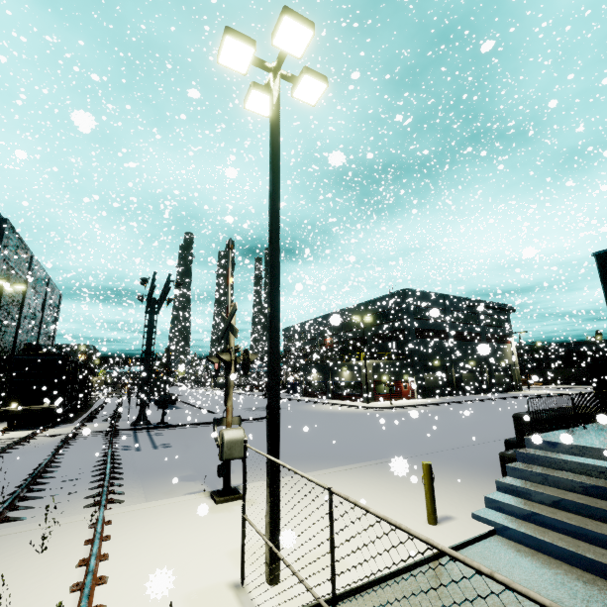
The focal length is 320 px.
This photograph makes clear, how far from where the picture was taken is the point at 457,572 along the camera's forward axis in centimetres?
519

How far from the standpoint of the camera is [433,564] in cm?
542

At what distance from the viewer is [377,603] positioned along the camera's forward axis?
454cm

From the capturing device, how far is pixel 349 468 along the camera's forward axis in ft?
35.1

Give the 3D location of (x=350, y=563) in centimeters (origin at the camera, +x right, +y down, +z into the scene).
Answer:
(78, 433, 530)

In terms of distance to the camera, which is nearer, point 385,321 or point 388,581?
point 388,581

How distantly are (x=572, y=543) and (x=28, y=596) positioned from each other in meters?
8.76

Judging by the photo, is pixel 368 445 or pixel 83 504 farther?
pixel 368 445

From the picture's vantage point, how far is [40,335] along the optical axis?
36012 millimetres

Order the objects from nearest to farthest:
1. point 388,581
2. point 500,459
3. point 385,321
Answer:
1. point 388,581
2. point 500,459
3. point 385,321

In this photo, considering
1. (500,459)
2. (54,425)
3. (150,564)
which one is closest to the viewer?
(150,564)

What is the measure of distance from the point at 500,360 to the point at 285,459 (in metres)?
50.8

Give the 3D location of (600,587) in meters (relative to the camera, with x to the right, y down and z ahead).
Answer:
(4.46, 4.26, 4.73)

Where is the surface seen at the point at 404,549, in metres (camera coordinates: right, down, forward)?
(1.82, 4.41, 5.71)

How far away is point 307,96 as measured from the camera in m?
7.66

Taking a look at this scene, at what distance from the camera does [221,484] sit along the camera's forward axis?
33.8 ft

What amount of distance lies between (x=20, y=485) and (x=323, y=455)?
10323 mm

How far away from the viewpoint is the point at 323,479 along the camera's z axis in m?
9.66

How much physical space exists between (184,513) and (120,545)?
62.2 inches

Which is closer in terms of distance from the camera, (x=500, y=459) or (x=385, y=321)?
(x=500, y=459)

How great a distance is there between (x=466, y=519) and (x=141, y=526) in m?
6.98

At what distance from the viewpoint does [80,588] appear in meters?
4.83

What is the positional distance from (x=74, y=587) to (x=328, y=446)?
12.1 m
